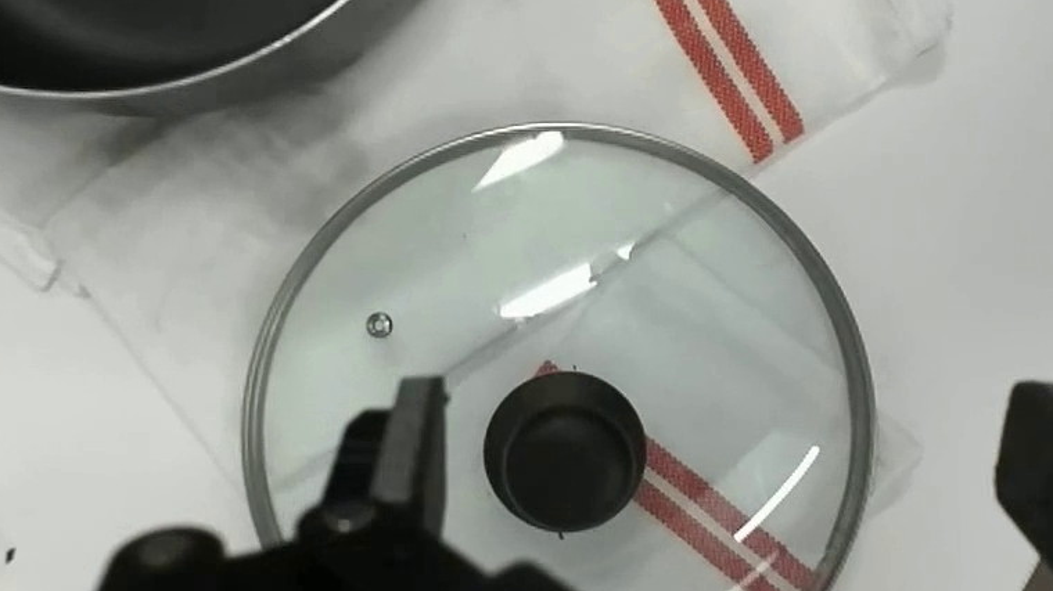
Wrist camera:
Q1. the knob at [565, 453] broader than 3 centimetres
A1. yep

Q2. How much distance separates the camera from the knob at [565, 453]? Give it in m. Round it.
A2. In this image, the depth of the knob at [565, 453] is roughly 0.37 metres.

